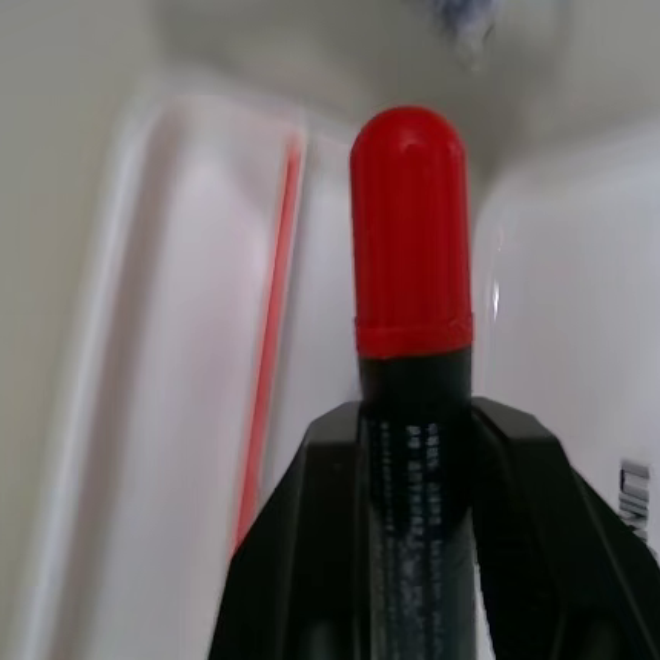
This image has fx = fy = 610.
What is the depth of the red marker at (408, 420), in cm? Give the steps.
Real size ≈ 1.6 cm
Edge pixels: (360, 422), (468, 419)
Size in the image = √((468 - 360)² + (422 - 419)²) = 108 px
Depth = focal length × real size / size in the image = 610 × 1.6 / 108 = 9.0 cm
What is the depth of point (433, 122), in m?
0.086
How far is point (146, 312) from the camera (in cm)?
13.7
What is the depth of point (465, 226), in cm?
9.0
